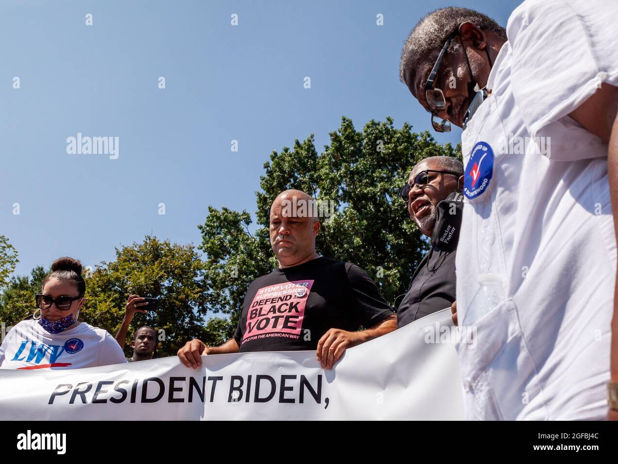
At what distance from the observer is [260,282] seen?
3.98m

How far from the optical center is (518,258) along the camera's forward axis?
1190 mm

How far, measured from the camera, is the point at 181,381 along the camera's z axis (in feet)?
11.1

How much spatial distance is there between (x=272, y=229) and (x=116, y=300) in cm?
2433

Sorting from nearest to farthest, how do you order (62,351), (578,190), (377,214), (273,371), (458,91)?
(578,190)
(458,91)
(273,371)
(62,351)
(377,214)

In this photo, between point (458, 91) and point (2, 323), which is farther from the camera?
point (2, 323)

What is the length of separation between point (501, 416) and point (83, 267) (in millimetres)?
4483

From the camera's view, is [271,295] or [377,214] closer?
[271,295]

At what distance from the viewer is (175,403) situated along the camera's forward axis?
334 cm

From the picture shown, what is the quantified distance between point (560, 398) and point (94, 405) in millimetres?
3159

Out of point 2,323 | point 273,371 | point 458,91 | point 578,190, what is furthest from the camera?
point 2,323

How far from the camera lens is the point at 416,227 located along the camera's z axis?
1832 cm

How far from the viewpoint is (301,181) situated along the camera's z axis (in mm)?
21234

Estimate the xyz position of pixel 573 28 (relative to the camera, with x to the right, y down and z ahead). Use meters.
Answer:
(0.54, -0.42, 1.07)

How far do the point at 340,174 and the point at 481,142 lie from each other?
18883mm

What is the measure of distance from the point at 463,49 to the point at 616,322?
3.93 ft

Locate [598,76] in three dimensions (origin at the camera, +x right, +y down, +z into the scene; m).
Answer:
(0.55, -0.30, 0.99)

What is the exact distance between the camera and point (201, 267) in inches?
1070

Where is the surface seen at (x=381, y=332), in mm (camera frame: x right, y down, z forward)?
(450, 622, 3226)

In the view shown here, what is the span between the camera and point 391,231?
19726 millimetres

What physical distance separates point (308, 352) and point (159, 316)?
76.6 ft

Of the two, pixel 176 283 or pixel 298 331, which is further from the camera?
pixel 176 283
